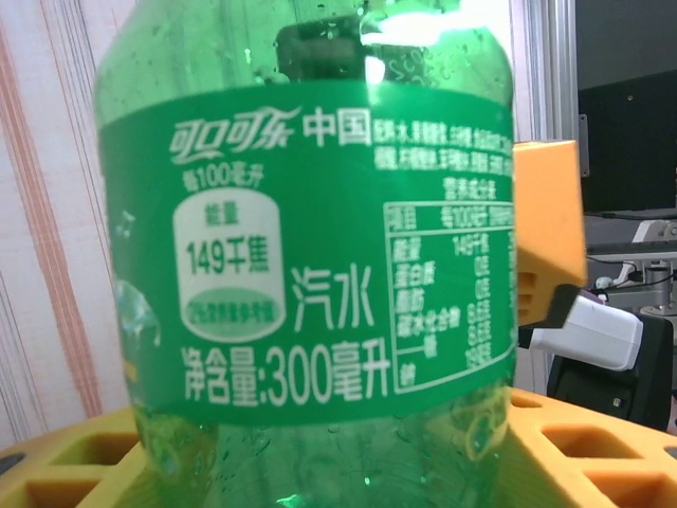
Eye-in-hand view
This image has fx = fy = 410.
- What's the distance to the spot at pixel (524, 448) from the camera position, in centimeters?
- 6.5 cm
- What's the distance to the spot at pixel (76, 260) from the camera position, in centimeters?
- 59.5 cm
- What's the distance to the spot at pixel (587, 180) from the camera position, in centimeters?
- 75.8 cm
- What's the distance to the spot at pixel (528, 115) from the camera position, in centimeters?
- 64.1 cm
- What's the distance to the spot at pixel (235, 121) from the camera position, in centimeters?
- 5.1 cm
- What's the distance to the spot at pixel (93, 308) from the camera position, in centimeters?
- 60.9 cm
